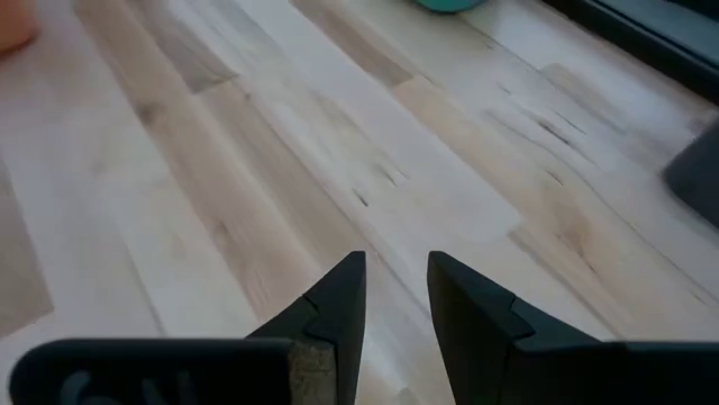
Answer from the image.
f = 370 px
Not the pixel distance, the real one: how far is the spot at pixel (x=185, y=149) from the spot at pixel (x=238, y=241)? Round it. 9 cm.
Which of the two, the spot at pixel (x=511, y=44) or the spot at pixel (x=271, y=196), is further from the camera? The spot at pixel (x=511, y=44).
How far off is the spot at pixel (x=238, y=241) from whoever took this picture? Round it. 23 cm.
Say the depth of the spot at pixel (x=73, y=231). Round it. 22 cm.
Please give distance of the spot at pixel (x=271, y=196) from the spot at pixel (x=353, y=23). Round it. 21 cm.
